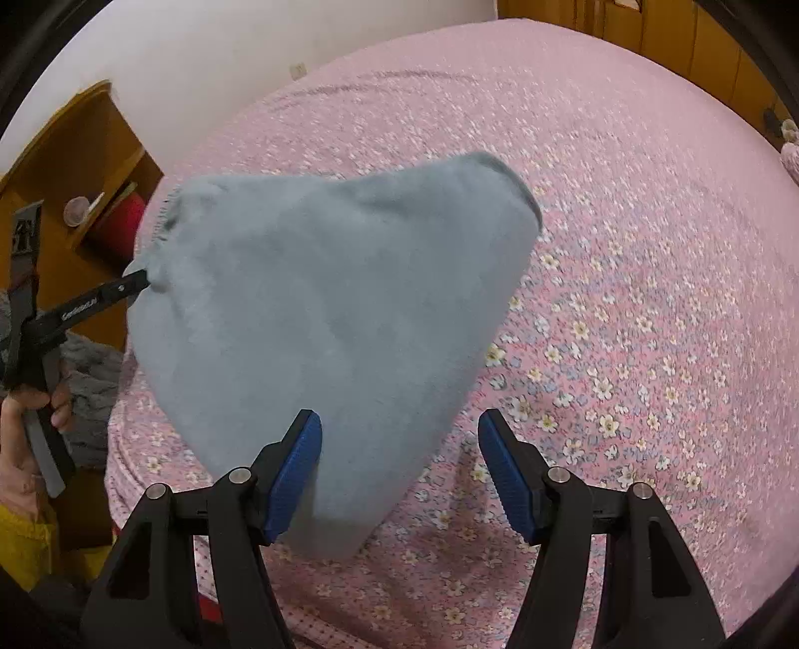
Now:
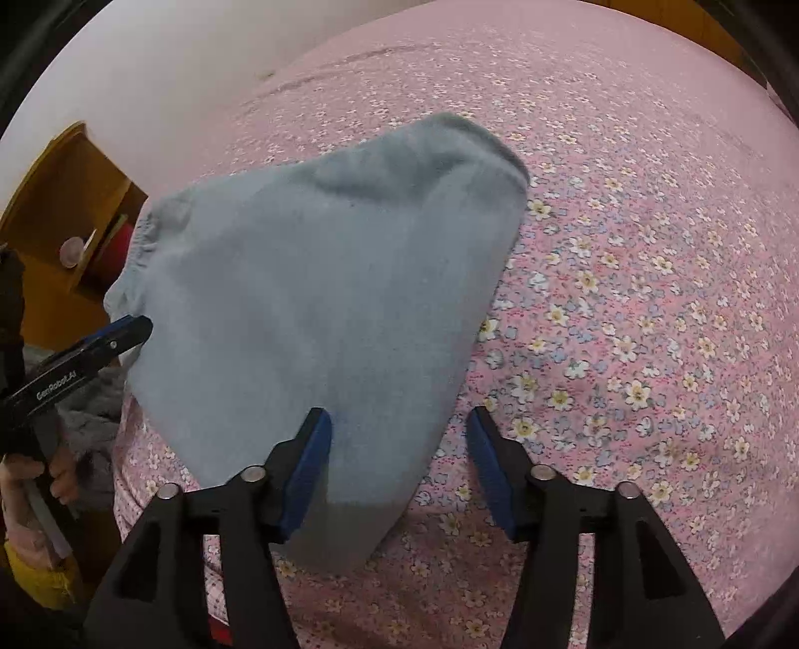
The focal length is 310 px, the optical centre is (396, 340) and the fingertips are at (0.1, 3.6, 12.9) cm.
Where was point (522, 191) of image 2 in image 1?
[538, 243]
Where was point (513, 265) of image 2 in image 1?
[521, 307]
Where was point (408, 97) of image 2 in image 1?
[444, 131]
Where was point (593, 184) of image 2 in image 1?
[597, 246]
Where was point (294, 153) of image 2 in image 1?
[332, 165]
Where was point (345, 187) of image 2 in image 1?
[381, 209]
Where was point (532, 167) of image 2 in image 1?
[548, 223]
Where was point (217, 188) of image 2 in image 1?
[253, 183]
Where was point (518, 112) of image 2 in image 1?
[543, 166]
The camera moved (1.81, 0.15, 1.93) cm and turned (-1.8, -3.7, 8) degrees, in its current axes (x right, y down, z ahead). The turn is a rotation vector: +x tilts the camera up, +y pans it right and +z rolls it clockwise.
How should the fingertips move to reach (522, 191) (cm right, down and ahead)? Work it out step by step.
Match in image 1: (538, 243)
Lens distortion: too large to triangulate
Depth ≈ 11.8 cm
Right of the camera ≈ 5.6 cm
Down from the camera ≈ -6.6 cm
Offset = (right, down, depth) - fingertips = (5.6, -6.6, 11.8) - (0.1, 3.6, 12.9) = (5.5, -10.2, -1.1) cm
If I closed now, would that point be between the fingertips? no
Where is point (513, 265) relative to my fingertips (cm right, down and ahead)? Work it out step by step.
Match in image 1: (521, 307)
Lens distortion: small
Corrected for the turn = (521, 307) rotated by (1.8, 3.7, -8) degrees = (539, 277)
Shift in x = 539 - 513 = 26 px
Pixels from centre = 539 - 396 = 143 px
Depth = (focal length · move right - pixels from centre · move ahead) / shift = (310 · 1.81 - 143 · 1.93) / 26 = (561.1 - 275.99) / 26 = 285.11 / 26 = 11.0 cm
Right of the camera ≈ 4.5 cm
Down from the camera ≈ -2.9 cm
Offset = (right, down, depth) - fingertips = (4.5, -2.9, 11.0) - (0.1, 3.6, 12.9) = (4.4, -6.5, -1.9) cm
If I closed now, would that point be between the fingertips? no
